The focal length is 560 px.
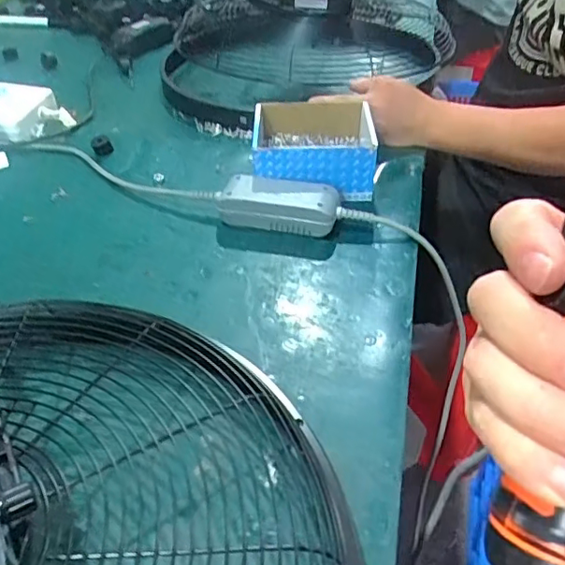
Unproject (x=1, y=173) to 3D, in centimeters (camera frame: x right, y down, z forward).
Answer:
(-33.9, -13.1, 67.4)

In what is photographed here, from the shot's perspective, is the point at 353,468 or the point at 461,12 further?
the point at 461,12

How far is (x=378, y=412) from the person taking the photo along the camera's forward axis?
42.1cm

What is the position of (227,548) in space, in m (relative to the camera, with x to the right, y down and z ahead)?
(-0.034, 0.167, 0.352)

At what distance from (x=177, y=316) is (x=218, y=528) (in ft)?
0.652

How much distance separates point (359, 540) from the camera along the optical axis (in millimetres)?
350

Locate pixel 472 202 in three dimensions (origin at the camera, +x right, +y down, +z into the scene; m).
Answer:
(0.270, -0.113, 0.792)

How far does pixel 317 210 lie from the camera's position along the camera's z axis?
556 mm

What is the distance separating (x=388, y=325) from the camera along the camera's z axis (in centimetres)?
48.1

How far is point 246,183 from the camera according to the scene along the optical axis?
1.932ft

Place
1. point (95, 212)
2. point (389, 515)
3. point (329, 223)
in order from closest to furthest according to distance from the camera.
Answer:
point (389, 515) < point (329, 223) < point (95, 212)

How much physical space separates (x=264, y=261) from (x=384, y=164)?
8.65 inches

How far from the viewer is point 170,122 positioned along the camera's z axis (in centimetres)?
77.1

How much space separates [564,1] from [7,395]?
2.124 feet

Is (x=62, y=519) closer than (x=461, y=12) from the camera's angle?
Yes

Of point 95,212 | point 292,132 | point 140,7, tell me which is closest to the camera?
point 95,212

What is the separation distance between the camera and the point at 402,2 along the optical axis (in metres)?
0.933

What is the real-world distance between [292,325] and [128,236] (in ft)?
0.712

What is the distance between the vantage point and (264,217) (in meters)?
0.577

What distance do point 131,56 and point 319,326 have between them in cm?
66.6

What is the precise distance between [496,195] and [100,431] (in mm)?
633

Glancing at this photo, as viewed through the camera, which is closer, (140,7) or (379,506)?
(379,506)

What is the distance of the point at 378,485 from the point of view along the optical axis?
0.378 m
